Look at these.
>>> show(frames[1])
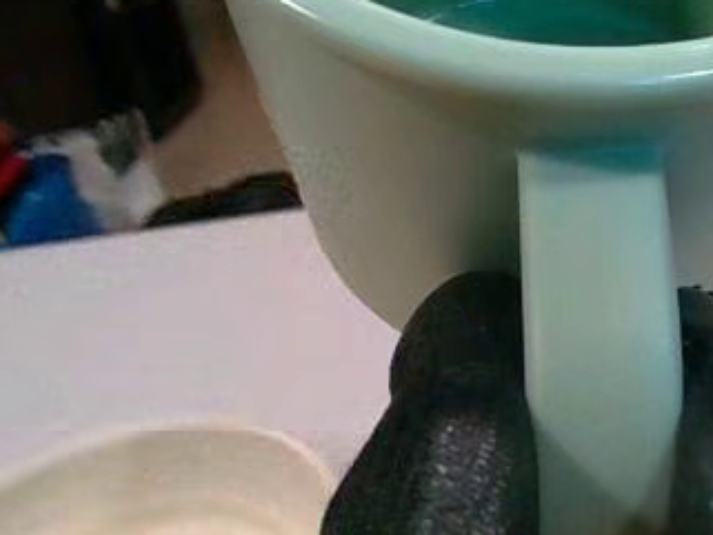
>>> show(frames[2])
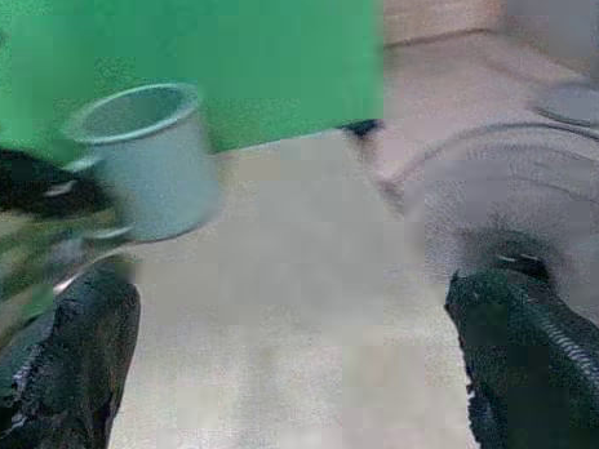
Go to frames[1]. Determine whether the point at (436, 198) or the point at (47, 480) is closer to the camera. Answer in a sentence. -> Looking at the point at (436, 198) and the point at (47, 480), what sits nearer the lens is the point at (436, 198).
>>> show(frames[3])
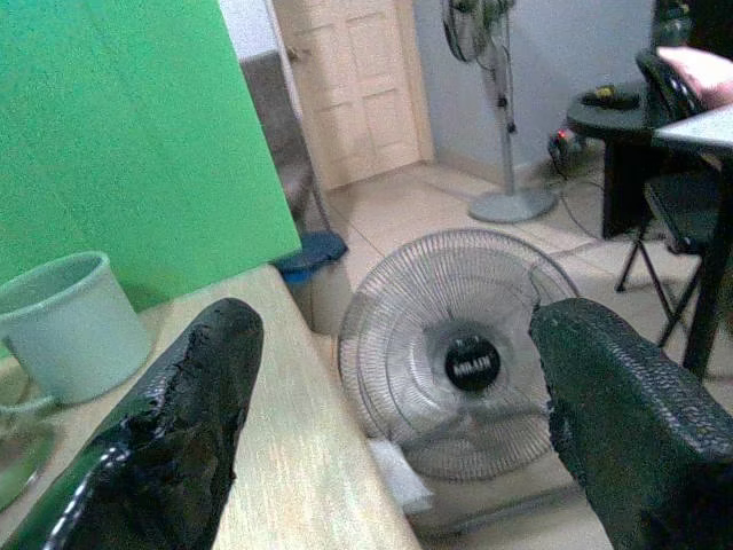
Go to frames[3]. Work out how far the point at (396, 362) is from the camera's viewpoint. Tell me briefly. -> The point at (396, 362) sits 815 mm from the camera.
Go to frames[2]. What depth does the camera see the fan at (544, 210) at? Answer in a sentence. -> The range from the camera to the fan at (544, 210) is 792 mm.
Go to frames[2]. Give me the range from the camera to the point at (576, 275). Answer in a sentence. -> In camera coordinates, the point at (576, 275) has a depth of 754 mm.
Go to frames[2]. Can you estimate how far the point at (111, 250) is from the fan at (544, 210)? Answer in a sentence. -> The real-world distance between the fan at (544, 210) and the point at (111, 250) is approximately 665 mm.
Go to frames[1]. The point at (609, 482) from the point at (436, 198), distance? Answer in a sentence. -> The point at (436, 198) lies at a distance from the point at (609, 482) of about 31 mm.
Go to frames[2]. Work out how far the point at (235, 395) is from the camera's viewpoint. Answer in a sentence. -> Along the camera's viewing axis, the point at (235, 395) is 224 mm out.
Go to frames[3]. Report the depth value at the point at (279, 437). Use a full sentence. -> The distance from the camera to the point at (279, 437) comes out to 238 mm.
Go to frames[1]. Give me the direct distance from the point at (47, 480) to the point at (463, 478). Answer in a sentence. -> The real-world distance between the point at (47, 480) and the point at (463, 478) is approximately 311 mm.
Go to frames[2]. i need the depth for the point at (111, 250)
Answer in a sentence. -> The range from the camera to the point at (111, 250) is 330 mm.
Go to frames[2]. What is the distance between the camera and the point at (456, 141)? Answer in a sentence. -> The point at (456, 141) appears at a camera distance of 788 mm.
